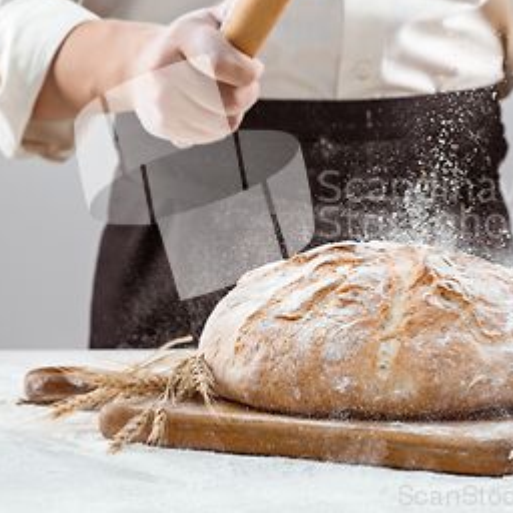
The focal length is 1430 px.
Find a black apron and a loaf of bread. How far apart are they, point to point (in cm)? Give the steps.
Black apron: pixel (347, 191), depth ≈ 126.5 cm
Loaf of bread: pixel (393, 335), depth ≈ 96.2 cm
Difference across the image ≈ 9.8 cm
Depth difference = 126.5 - 96.2 = 30.3 cm
Distance = √(difference across the image² + depth difference²) = √(9.8² + 30.3²) = 31.8 cm
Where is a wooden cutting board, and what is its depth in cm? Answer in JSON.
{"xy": [401, 435], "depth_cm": 89.5}
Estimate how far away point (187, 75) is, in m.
1.069
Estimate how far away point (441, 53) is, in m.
1.333
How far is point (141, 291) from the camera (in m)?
1.375
